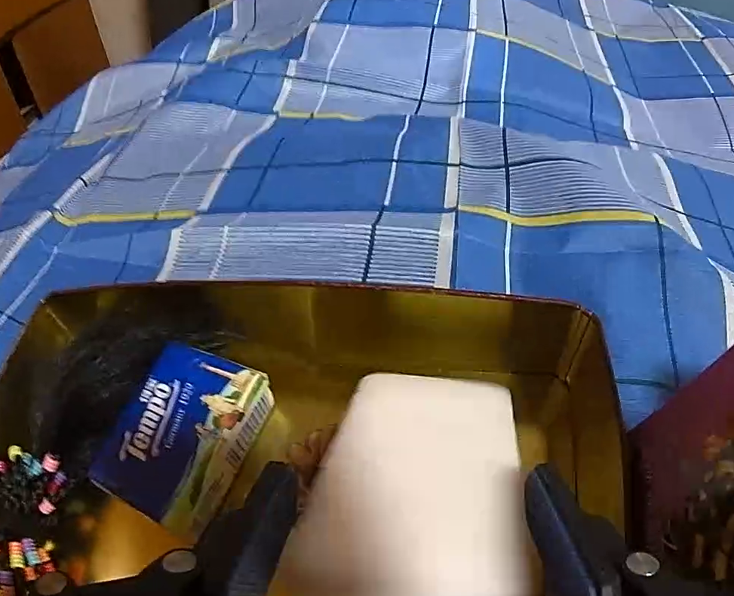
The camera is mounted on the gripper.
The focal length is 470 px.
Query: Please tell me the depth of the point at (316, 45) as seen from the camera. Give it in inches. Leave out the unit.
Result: 17.3
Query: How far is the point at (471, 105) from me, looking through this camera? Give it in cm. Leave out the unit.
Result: 39.9
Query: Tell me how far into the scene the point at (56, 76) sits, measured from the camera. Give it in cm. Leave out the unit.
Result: 87.5
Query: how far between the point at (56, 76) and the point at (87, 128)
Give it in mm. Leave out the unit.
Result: 658
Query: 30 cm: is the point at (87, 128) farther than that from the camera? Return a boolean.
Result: true
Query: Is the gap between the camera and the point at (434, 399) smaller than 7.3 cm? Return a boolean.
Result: false
